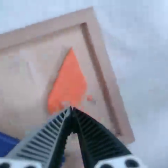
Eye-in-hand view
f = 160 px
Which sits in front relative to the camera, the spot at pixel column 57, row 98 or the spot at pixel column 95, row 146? the spot at pixel column 95, row 146
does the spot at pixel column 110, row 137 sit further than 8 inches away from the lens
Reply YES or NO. NO
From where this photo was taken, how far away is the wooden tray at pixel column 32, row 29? approximately 5.0 inches
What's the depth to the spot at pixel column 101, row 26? approximately 5.6 inches
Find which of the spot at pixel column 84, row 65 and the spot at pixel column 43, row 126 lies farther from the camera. the spot at pixel column 84, row 65
